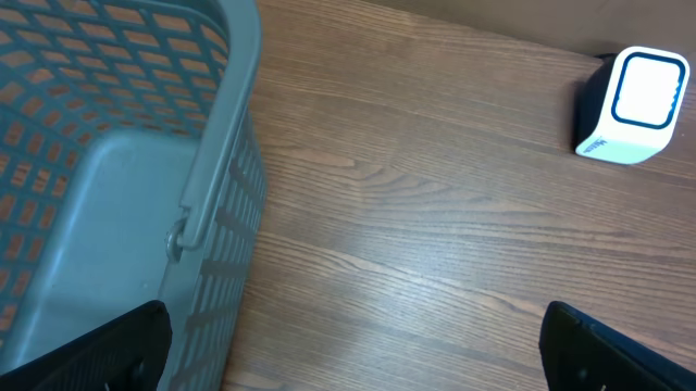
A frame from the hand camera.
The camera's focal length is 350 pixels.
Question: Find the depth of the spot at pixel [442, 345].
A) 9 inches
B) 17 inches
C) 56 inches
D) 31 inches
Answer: B) 17 inches

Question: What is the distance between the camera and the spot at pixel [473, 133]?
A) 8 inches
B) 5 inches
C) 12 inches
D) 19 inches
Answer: D) 19 inches

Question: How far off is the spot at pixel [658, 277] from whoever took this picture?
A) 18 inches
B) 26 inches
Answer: A) 18 inches

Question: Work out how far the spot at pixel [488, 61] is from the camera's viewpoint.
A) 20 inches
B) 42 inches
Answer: A) 20 inches

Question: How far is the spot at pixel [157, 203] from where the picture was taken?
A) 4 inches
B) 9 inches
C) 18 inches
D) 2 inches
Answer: C) 18 inches

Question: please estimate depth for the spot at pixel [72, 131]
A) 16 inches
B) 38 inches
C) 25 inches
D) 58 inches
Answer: A) 16 inches

